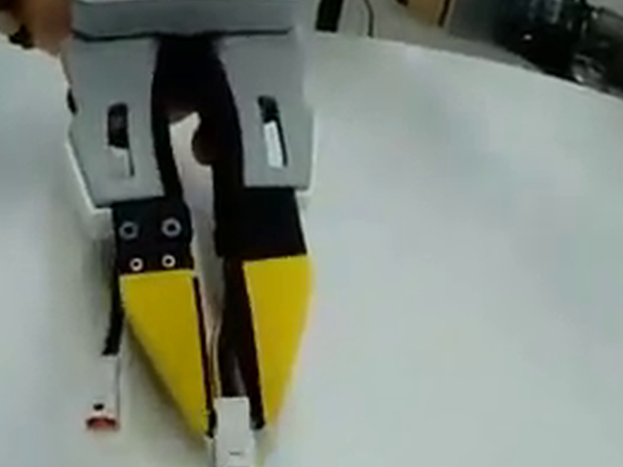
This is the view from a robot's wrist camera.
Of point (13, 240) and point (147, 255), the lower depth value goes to point (147, 255).
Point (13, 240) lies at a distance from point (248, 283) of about 13.0 cm.
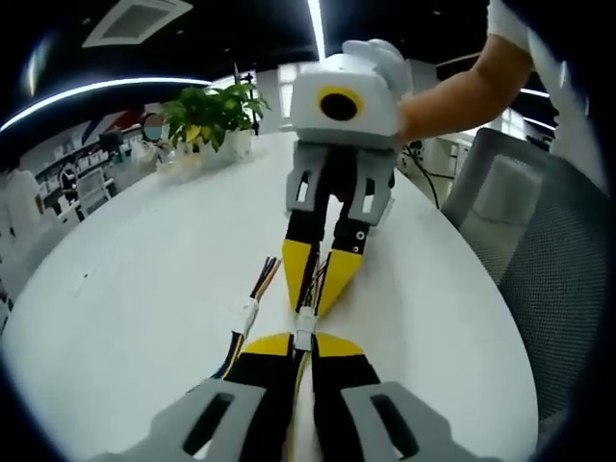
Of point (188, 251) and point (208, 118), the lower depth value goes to point (188, 251).
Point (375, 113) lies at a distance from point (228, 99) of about 60.7 cm.
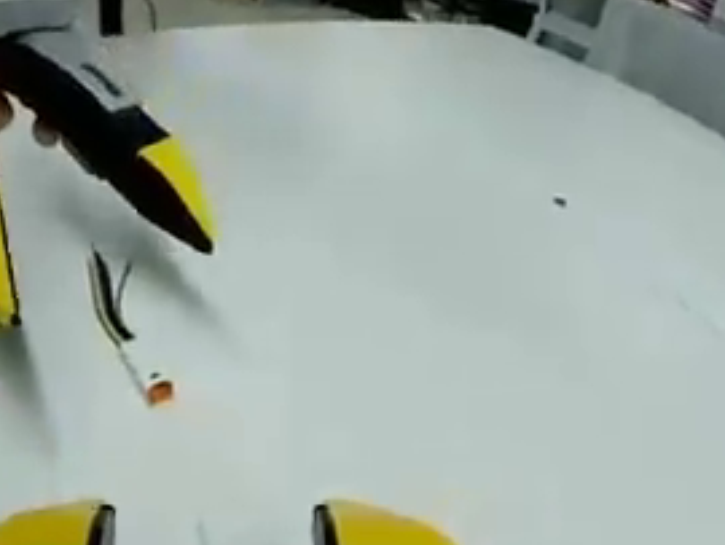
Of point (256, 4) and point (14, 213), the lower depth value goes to point (14, 213).
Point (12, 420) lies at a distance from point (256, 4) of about 504.3 cm.
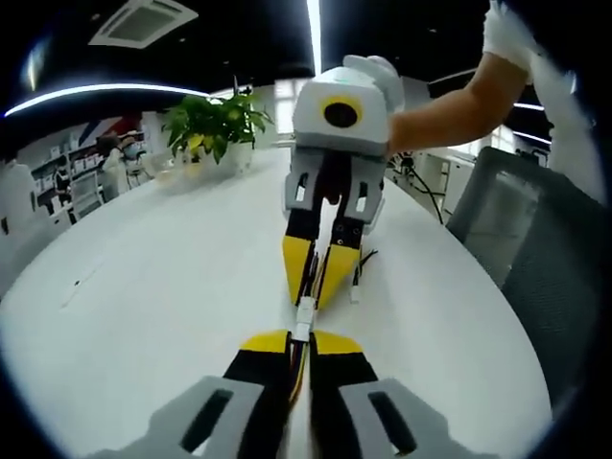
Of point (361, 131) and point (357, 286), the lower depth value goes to point (361, 131).
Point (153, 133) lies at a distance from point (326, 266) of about 681.6 cm.
